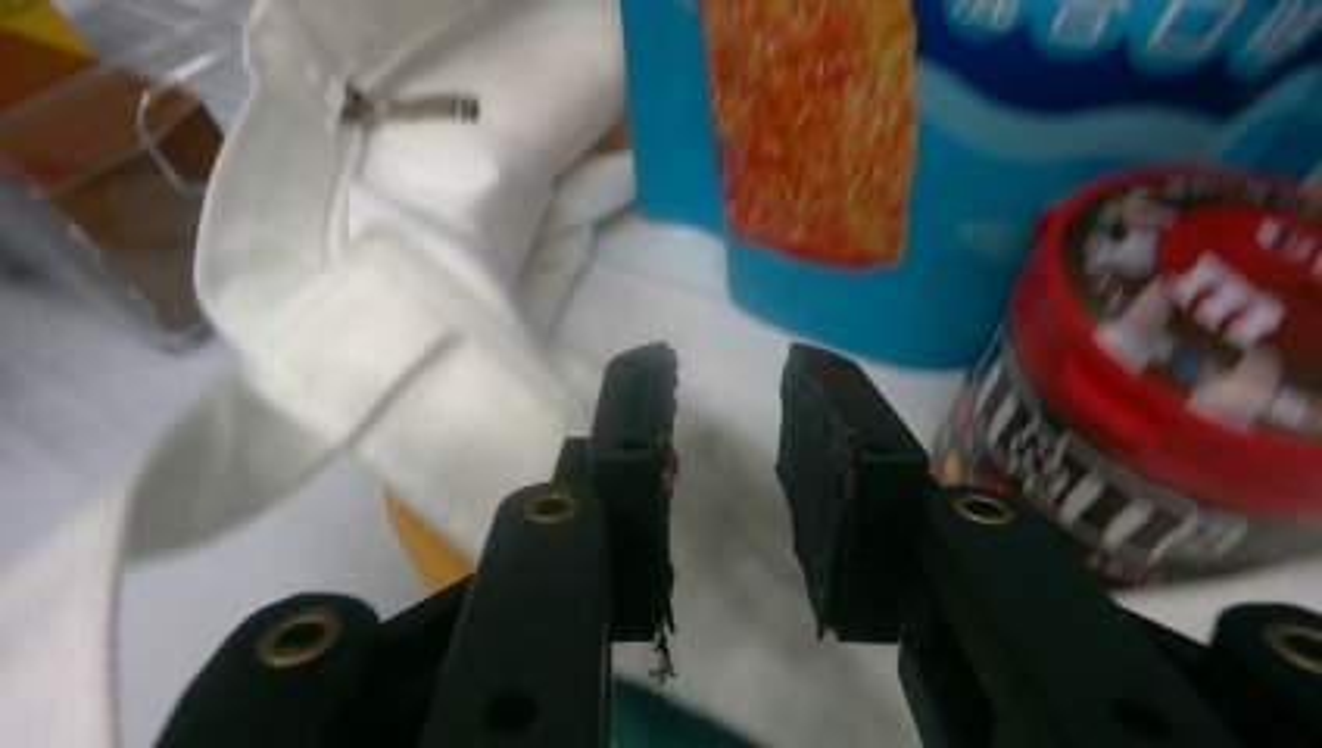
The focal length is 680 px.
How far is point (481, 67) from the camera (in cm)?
19.6
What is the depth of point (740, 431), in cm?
18.2
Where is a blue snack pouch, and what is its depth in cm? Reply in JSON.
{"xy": [964, 141], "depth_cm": 13.7}
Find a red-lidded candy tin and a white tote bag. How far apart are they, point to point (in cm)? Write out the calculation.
Red-lidded candy tin: at (1170, 359), depth: about 9.7 cm
White tote bag: at (360, 282), depth: about 13.4 cm
Gap across the image: about 13.4 cm
Depth gap = 13.4 - 9.7 = 3.7 cm
Total distance = sqrt(gap across the image^2 + depth gap^2) = sqrt(13.4^2 + 3.7^2) = 13.9 cm
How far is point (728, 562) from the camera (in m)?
0.142
